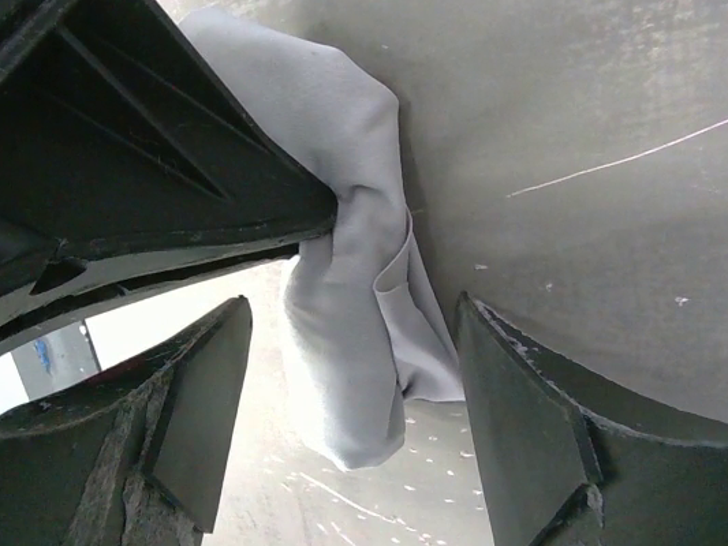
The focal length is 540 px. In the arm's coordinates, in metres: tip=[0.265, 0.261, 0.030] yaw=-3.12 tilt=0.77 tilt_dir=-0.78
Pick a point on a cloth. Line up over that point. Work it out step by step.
Cloth: pixel (370, 347)
Spot straight below the gripper: (355, 309)
Error right in the picture ≈ 0.007 m
Error up in the picture ≈ -0.008 m
Picture right, in the arm's axes = (cos(yaw), sin(yaw)) = (cos(-3.12), sin(-3.12)) = (-1.000, -0.022)
Picture up, in the arm's axes = (-sin(yaw), cos(yaw)) = (0.022, -1.000)
Move = error right × picture right + error up × picture up = 0.007 × (-1.000, -0.022) + (-0.008) × (0.022, -1.000) = (-0.007, 0.008) m
New position = tip + move = (0.265, 0.261) + (-0.007, 0.008) = (0.258, 0.269) m
Length of the move = √((-0.007)² + 0.008²) = 0.011 m
Lined up before the move (within 0.02 m)? 0.011 < 0.02, so yes
